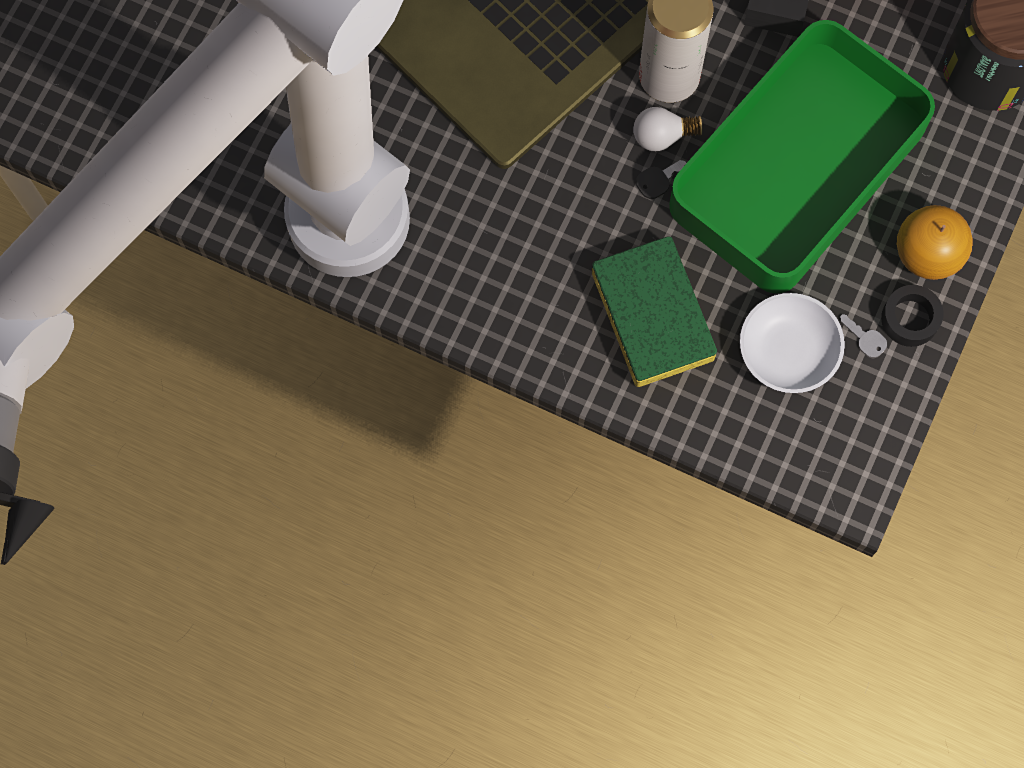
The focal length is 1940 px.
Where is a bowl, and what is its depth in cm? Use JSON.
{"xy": [792, 343], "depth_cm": 161.7}
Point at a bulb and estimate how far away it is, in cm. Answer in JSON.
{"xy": [663, 128], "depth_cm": 163.6}
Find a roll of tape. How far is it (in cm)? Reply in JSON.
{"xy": [918, 297], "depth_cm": 161.7}
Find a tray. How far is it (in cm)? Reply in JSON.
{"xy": [800, 156], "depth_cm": 166.2}
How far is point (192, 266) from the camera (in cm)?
253.2
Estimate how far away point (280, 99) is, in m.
1.684
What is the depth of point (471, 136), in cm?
166.2
